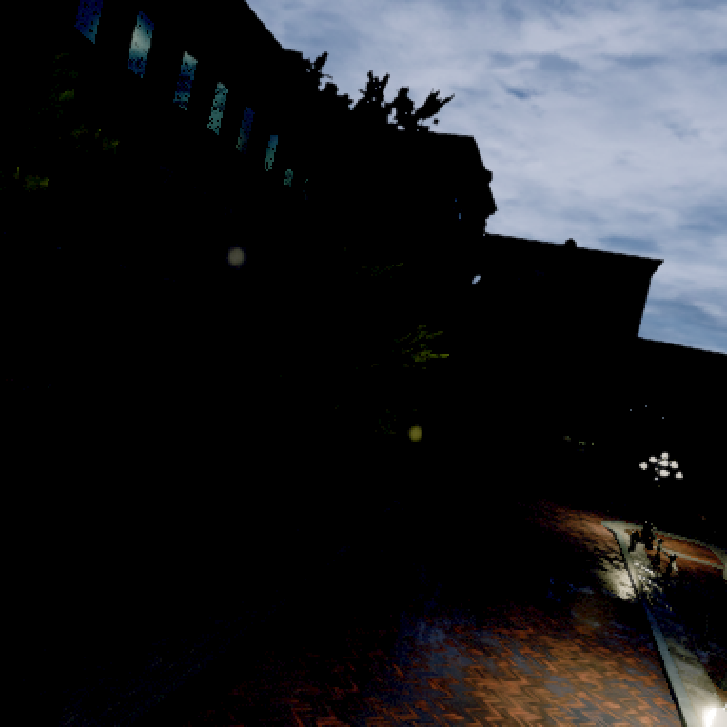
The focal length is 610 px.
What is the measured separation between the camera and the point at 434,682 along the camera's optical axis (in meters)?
10.5

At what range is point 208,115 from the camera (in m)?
16.8

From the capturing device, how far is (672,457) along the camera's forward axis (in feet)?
132

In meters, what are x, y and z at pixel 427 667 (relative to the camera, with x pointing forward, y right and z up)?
(10.94, 1.10, -5.33)

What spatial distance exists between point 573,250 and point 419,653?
3633 centimetres

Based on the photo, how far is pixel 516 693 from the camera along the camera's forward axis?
35.4 feet

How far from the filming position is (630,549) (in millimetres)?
22719

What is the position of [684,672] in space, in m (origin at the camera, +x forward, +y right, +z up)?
(13.11, 6.66, -6.40)

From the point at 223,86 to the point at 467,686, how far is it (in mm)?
16151

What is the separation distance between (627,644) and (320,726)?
29.0 ft

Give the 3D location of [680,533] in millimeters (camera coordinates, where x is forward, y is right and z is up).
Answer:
(29337, 14780, -7848)

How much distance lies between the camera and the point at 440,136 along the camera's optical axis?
27.0 m

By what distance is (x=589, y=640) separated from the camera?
13.9 meters

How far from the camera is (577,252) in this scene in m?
42.7

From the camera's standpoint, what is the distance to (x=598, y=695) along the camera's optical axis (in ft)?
37.7
